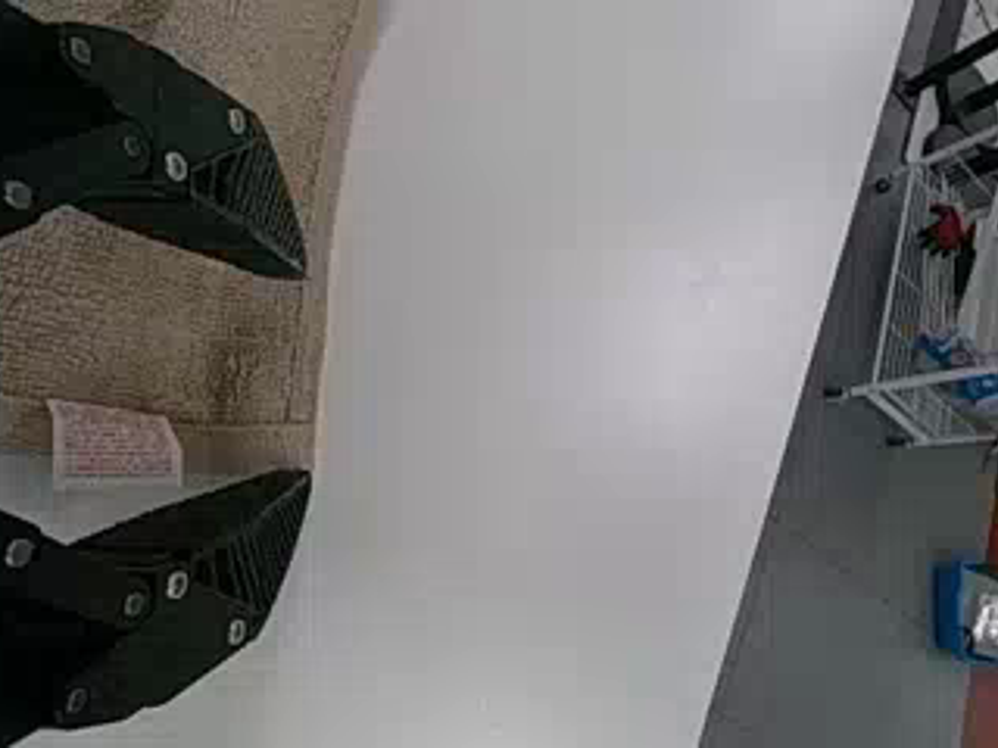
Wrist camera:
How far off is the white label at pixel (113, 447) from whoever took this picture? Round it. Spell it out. seventeen centimetres
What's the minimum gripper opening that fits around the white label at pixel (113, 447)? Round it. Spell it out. two centimetres
